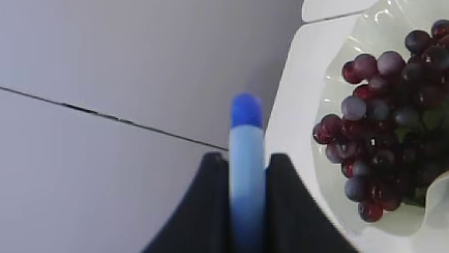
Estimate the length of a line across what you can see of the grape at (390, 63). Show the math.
Real size ≈ 1.9 cm
Edge pixels: (378, 63), (405, 63)
Size in the image = 405 − 378 = 27 px
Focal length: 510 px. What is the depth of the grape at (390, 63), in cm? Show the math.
Distance from the camera = focal length × real size / size in the image = 510 × 1.9 / 27 = 35.9 cm
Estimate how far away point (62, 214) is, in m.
1.02
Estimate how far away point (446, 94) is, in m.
0.36
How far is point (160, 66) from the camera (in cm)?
108.3
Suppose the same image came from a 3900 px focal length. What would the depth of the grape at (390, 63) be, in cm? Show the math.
Distance from the camera = focal length × real size / size in the image = 3900 × 1.9 / 27 = 274.4 cm
